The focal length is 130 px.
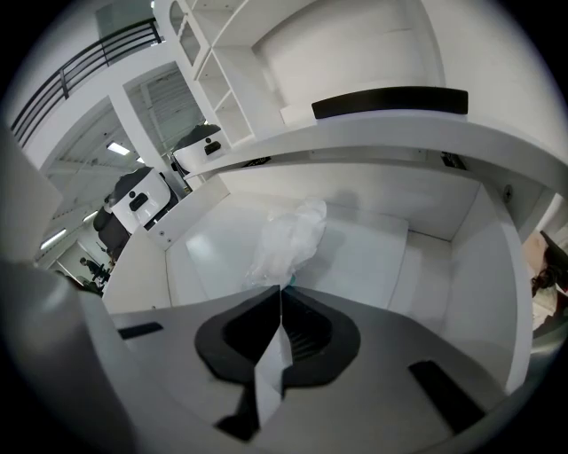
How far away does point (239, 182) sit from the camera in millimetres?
346

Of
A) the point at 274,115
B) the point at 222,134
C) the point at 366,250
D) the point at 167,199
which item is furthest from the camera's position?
the point at 222,134

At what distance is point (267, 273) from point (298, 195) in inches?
6.08

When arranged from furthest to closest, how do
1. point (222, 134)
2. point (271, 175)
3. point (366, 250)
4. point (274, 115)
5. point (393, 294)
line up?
point (222, 134)
point (274, 115)
point (271, 175)
point (366, 250)
point (393, 294)

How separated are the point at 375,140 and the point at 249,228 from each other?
0.699 feet

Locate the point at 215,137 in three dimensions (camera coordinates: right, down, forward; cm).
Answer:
(-63.2, -78.5, 103.5)

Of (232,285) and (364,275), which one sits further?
(232,285)

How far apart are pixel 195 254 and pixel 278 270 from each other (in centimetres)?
22.5

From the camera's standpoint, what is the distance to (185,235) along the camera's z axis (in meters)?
0.340

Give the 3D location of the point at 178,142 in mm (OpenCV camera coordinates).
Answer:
(-974, -749, 941)

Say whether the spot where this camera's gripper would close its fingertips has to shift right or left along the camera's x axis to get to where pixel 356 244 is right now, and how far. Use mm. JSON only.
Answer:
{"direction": "right", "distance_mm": 84}

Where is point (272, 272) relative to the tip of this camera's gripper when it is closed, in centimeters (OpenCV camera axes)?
(-0.3, -1.1, 0.2)

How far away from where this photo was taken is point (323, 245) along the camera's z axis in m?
0.148

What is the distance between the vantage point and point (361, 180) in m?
0.132

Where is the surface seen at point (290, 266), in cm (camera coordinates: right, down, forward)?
(0.6, 3.6, 10.7)

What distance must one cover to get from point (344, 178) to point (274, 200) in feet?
0.486

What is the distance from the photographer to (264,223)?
0.223 meters

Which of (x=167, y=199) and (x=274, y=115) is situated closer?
(x=274, y=115)

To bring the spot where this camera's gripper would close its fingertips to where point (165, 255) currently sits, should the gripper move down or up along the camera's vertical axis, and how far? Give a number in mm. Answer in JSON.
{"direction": "down", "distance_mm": 43}

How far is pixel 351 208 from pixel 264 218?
142mm

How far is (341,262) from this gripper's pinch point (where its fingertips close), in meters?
0.068

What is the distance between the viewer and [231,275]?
16.9 cm

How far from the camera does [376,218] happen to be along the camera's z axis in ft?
0.461

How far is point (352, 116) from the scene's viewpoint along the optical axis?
6.3 centimetres

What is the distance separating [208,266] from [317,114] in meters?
0.251

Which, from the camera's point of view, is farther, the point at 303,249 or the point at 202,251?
the point at 202,251

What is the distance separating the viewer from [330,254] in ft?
0.444
